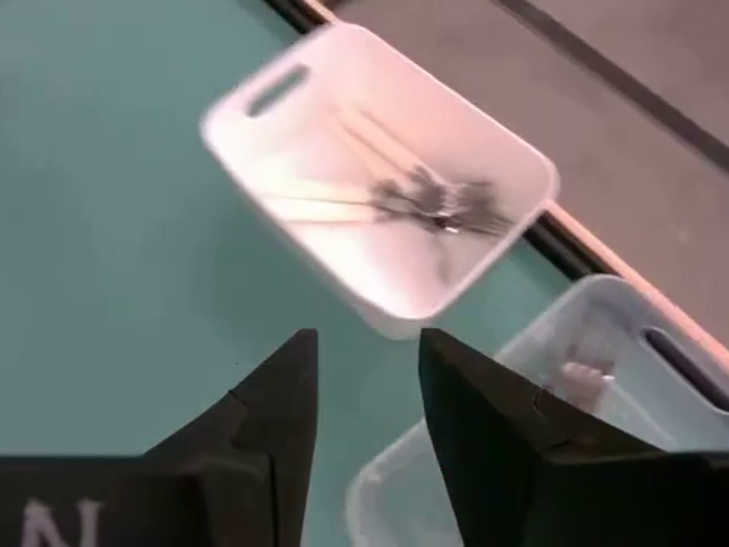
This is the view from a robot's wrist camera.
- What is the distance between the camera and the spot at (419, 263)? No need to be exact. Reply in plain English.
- Close to 35 cm.
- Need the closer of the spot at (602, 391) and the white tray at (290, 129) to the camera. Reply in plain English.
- I'd say the spot at (602, 391).
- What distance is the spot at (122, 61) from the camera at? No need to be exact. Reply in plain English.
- 43 cm.
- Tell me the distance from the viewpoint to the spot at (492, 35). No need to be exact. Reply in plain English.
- 138 cm, roughly.
